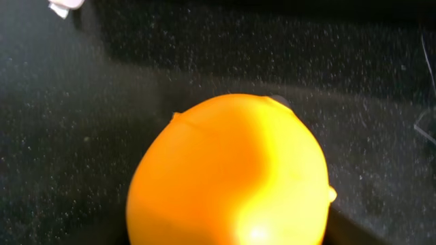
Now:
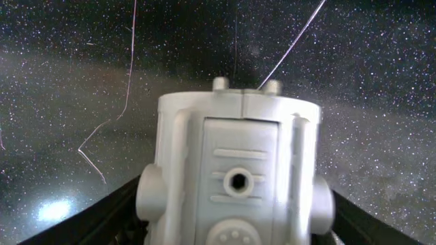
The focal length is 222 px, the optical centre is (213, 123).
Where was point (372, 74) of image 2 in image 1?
out of view
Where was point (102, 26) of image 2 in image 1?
[409, 57]
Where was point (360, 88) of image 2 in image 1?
out of view
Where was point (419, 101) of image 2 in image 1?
out of view
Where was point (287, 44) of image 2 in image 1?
out of view
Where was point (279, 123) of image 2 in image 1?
out of view
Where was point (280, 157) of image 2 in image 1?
out of view
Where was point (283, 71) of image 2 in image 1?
out of view
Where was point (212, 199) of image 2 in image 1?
out of view
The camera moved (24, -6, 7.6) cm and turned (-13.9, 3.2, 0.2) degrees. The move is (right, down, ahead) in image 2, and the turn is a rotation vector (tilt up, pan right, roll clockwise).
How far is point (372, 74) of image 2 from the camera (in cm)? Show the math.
In image 1: out of view, so can't triangulate
Depth by eye ~ 12.0 cm
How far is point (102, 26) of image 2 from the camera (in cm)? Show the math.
In image 1: (409, 57)
Lens distortion: small
Without the rotation = (409, 57) rotated by (13.9, -3.2, -0.2) degrees = (407, -3)
Parallax in x = 407 - 102 = 305 px
Pixels from centre = 407 - 213 = 194 px
Depth = (focal length * move right - pixels from centre * move ahead) / parallax = (222 * 24 - 194 * 7.6) / 305 = (5328 - 1474.4) / 305 = 3853.6 / 305 = 12.6 cm
